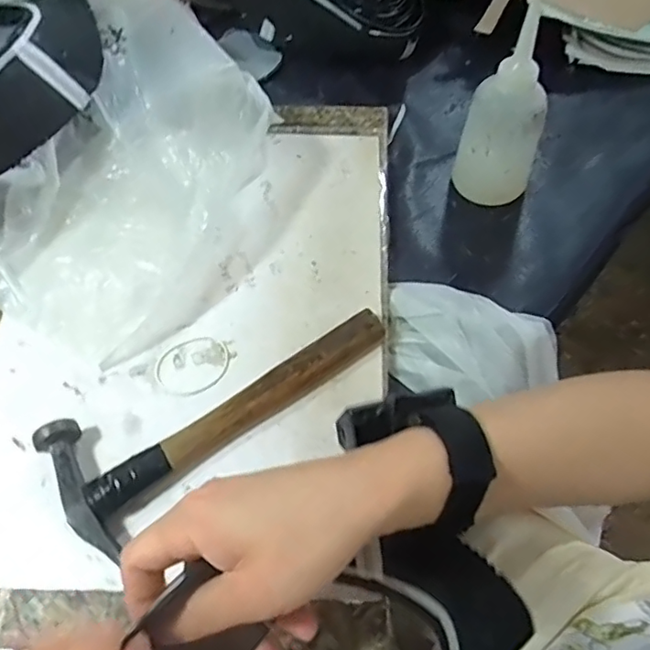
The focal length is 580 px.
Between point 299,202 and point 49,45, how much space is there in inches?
9.02

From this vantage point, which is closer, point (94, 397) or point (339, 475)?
point (339, 475)

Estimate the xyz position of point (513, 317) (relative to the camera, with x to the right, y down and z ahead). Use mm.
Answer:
(141, -6, 437)

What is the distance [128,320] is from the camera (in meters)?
0.429

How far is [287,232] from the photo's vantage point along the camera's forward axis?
0.478 meters

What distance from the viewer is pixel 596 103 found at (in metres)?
0.584

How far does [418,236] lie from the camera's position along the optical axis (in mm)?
498

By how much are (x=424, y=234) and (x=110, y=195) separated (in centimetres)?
26.5

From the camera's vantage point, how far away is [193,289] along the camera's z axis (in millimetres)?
449

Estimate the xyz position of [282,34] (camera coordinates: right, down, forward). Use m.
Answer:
(-0.043, -0.296, 0.594)

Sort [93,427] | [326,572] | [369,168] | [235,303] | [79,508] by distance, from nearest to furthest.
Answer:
[326,572] < [79,508] < [93,427] < [235,303] < [369,168]

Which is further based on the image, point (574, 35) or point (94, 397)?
point (574, 35)

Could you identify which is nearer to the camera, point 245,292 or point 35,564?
point 35,564

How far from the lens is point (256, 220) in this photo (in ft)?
1.583

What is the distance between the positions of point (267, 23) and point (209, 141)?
0.690 ft

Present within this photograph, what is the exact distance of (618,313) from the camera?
1267 millimetres

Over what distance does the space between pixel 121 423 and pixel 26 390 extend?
7.6cm

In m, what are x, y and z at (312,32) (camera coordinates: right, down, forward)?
(-0.012, -0.289, 0.576)

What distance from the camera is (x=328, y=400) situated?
0.406 meters

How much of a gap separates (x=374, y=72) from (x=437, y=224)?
0.178m

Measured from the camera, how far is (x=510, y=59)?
1.373 feet

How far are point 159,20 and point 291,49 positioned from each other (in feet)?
0.474

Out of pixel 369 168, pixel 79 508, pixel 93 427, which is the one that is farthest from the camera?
pixel 369 168
